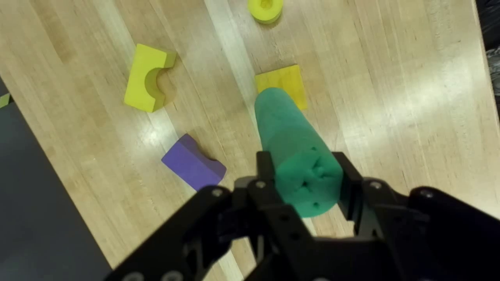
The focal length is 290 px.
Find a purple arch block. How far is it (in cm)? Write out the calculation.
Location: (191, 163)
Edges: (182, 179), (205, 153)
Apparent span = sqrt((205 - 182)^2 + (179 - 153)^2) = 35 px
Actual span: about 4.3 cm
Depth = focal length * actual span / apparent span = 290 * 4.3 / 35 = 35.6 cm
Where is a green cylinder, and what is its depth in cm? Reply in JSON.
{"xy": [299, 150], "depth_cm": 14.1}
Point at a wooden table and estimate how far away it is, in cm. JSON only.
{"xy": [86, 116], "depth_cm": 40.3}
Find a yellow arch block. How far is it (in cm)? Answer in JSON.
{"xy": [138, 80], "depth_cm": 34.2}
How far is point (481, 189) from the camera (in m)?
0.381
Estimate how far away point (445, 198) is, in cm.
11.5
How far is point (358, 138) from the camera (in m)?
0.377
